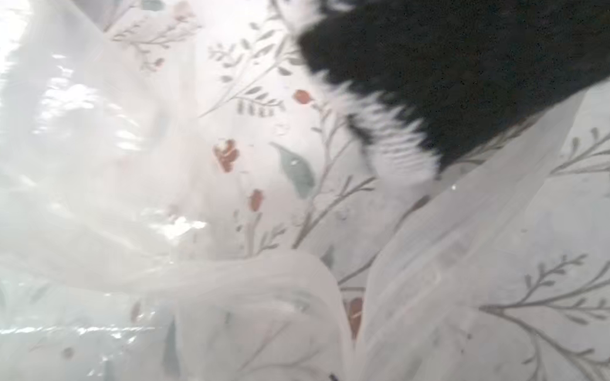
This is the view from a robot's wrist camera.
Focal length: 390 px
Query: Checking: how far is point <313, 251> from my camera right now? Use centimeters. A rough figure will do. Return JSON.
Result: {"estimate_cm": 16}
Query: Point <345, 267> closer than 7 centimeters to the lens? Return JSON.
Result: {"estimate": false}
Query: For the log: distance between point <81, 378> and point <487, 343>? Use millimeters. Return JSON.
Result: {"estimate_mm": 193}
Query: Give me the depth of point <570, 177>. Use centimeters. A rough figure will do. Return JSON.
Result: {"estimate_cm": 12}
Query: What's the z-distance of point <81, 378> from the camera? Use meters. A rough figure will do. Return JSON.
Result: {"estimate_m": 0.21}
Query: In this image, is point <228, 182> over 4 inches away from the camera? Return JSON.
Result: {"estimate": true}
